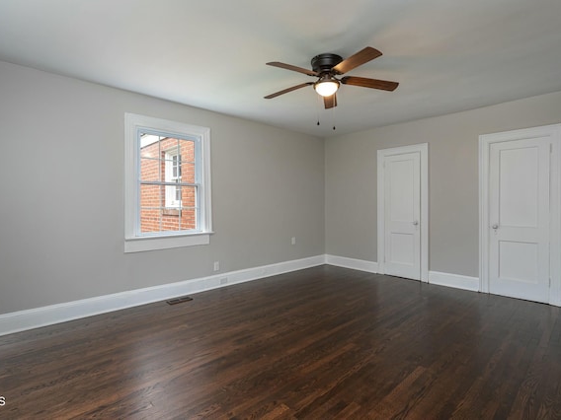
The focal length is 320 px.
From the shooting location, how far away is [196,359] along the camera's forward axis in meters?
2.57

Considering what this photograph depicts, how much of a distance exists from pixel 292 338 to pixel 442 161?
356 centimetres

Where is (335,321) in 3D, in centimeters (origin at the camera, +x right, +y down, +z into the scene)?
(58, 119, 332)

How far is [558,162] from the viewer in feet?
12.2

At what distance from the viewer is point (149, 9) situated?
2.20 meters

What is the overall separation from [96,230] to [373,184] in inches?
170

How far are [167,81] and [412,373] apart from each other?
11.9 feet

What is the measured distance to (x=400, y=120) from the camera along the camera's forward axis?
198 inches

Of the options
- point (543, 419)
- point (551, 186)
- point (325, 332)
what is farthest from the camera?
point (551, 186)

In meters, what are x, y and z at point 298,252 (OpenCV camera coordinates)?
(0.35, 0.82, 5.97)

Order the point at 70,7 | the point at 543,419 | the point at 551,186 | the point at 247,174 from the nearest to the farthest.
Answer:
the point at 543,419 < the point at 70,7 < the point at 551,186 < the point at 247,174

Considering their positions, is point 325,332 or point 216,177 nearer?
point 325,332

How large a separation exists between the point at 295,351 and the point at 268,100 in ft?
9.79

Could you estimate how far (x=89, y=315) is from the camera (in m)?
3.55

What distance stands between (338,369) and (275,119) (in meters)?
3.81

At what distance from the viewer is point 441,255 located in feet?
15.7

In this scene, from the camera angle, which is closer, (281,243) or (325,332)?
(325,332)

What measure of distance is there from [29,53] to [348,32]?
2.81m

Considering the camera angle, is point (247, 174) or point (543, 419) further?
point (247, 174)

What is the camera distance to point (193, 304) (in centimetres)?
397

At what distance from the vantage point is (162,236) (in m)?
4.16

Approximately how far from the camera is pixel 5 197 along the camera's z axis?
3.11 m

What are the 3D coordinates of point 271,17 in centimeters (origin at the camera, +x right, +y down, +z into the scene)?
(-7, -139, 226)
